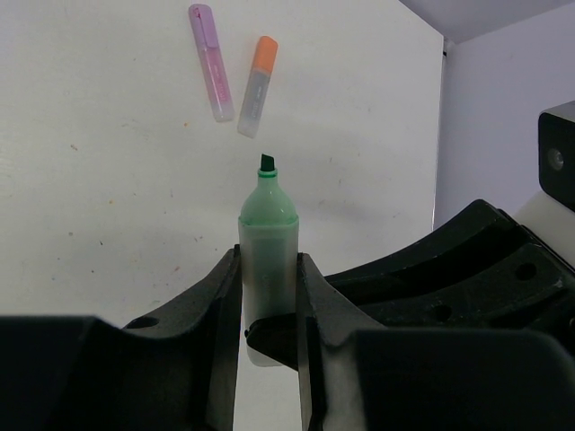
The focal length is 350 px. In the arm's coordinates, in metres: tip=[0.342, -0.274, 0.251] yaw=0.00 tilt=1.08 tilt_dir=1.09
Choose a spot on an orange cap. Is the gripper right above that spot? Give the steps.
Orange cap: at (266, 49)
Going straight down, the gripper lands at: (272, 259)
Gap right in the image ≈ 0.151 m
Gap up in the image ≈ 0.216 m
Image right, in the arm's axes = (cos(yaw), sin(yaw)) = (cos(0.00), sin(0.00)) = (1.000, 0.000)
Image up, in the arm's axes = (-sin(yaw), cos(yaw)) = (0.000, 1.000)
Move = gap right * image right + gap up * image up = 0.151 * (1.000, 0.000) + 0.216 * (0.000, 1.000) = (0.151, 0.216) m
Target = tip + move = (0.342, -0.274) + (0.151, 0.216) = (0.493, -0.058) m
Length of the move = sqrt(0.151^2 + 0.216^2) = 0.264 m
Lined up (within 0.02 m)? 0.264 >= 0.02, so no
